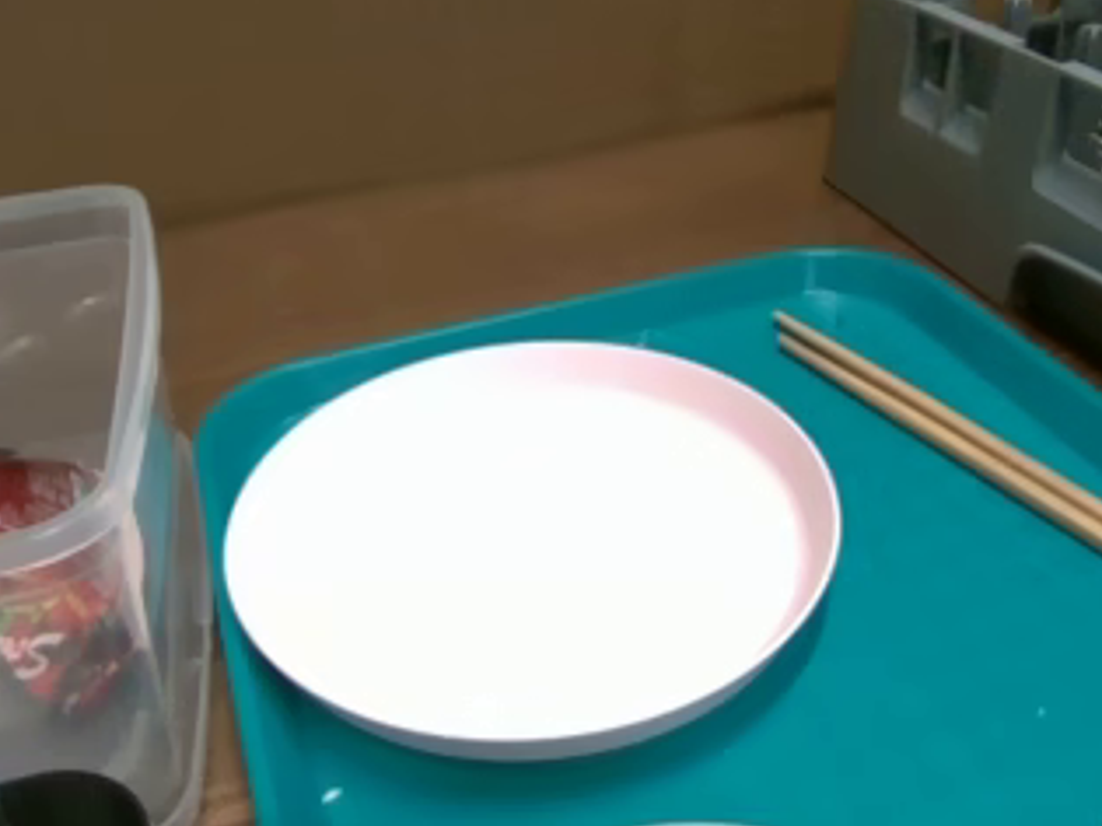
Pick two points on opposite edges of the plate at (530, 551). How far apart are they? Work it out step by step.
True size ~ 18.1 cm
Edges: (225, 551), (834, 551)
Size in the image = 834 - 225 = 609 px
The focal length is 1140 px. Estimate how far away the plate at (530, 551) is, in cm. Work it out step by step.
Depth = focal length * true size / size in the image = 1140 * 18.1 / 609 = 33.9 cm
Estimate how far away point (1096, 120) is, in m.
0.422
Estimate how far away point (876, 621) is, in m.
0.334
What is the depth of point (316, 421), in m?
0.392
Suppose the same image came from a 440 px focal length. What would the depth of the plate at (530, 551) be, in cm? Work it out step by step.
Depth = focal length * true size / size in the image = 440 * 18.1 / 609 = 13.1 cm
